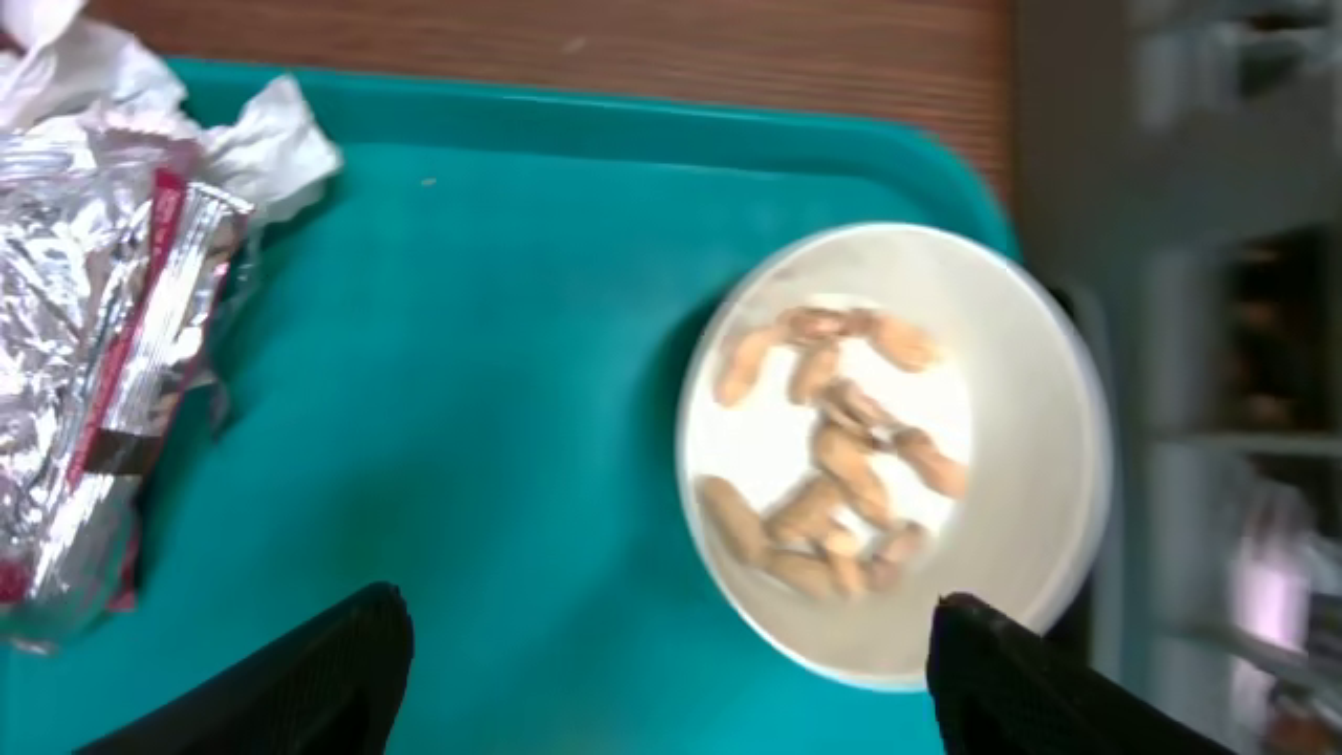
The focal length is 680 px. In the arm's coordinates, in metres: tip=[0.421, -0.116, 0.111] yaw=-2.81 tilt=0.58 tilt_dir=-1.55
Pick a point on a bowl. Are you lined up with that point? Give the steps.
Bowl: pixel (1003, 401)
Spot straight below the gripper: (595, 522)
Offset right in the picture ≈ 0.121 m
Offset up in the picture ≈ 0.038 m
Picture right, in the arm's axes = (cos(yaw), sin(yaw)) = (cos(-2.81), sin(-2.81)) = (-0.946, -0.326)
Picture up, in the arm's axes = (-sin(yaw), cos(yaw)) = (0.326, -0.946)
Move = offset right * picture right + offset up * picture up = 0.121 * (-0.946, -0.326) + 0.038 * (0.326, -0.946) = (-0.102, -0.075) m
Target = tip + move = (0.421, -0.116) + (-0.102, -0.075) = (0.319, -0.191) m
Length of the move = sqrt((-0.102)^2 + (-0.075)^2) = 0.127 m
Lined up (within 0.02 m)? 0.127 >= 0.02, so no
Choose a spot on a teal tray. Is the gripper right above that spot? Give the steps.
Teal tray: pixel (453, 353)
Spot straight below the gripper: (595, 522)
Offset right in the picture ≈ -0.043 m
Offset up in the picture ≈ 0.051 m
Picture right, in the arm's axes = (cos(yaw), sin(yaw)) = (cos(-2.81), sin(-2.81)) = (-0.946, -0.326)
Picture up, in the arm's axes = (-sin(yaw), cos(yaw)) = (0.326, -0.946)
Move = offset right * picture right + offset up * picture up = -0.043 * (-0.946, -0.326) + 0.051 * (0.326, -0.946) = (0.057, -0.034) m
Target = tip + move = (0.421, -0.116) + (0.057, -0.034) = (0.478, -0.150) m
Length of the move = sqrt(0.057^2 + (-0.034)^2) = 0.066 m
Lined up (within 0.02 m)? 0.066 >= 0.02, so no
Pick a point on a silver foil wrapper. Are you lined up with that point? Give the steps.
Silver foil wrapper: pixel (118, 233)
Spot straight below the gripper: (595, 522)
Offset right in the picture ≈ -0.103 m
Offset up in the picture ≈ 0.066 m
Picture right, in the arm's axes = (cos(yaw), sin(yaw)) = (cos(-2.81), sin(-2.81)) = (-0.946, -0.326)
Picture up, in the arm's axes = (-sin(yaw), cos(yaw)) = (0.326, -0.946)
Move = offset right * picture right + offset up * picture up = -0.103 * (-0.946, -0.326) + 0.066 * (0.326, -0.946) = (0.119, -0.029) m
Target = tip + move = (0.421, -0.116) + (0.119, -0.029) = (0.540, -0.145) m
Length of the move = sqrt(0.119^2 + (-0.029)^2) = 0.122 m
Lined up (within 0.02 m)? 0.122 >= 0.02, so no
